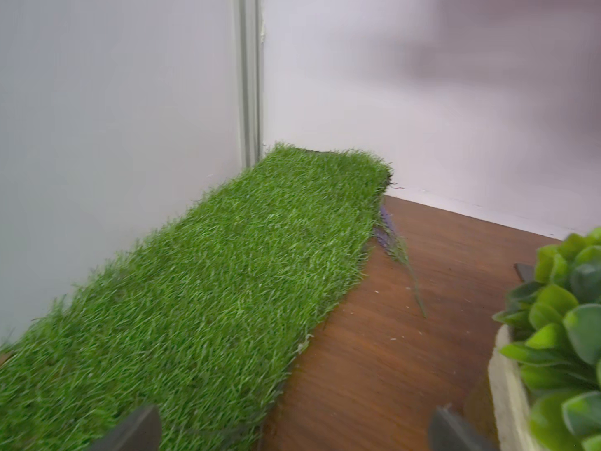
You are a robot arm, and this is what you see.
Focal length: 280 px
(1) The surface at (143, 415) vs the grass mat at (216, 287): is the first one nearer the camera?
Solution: Yes
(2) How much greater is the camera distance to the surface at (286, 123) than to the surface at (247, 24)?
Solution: It's 9.1cm deeper.
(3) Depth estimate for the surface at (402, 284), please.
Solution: The depth is 32.4cm.
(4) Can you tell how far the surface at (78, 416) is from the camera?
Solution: Looks like 17.6cm.
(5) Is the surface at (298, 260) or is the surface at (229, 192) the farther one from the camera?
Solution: The surface at (229, 192), I'd say.
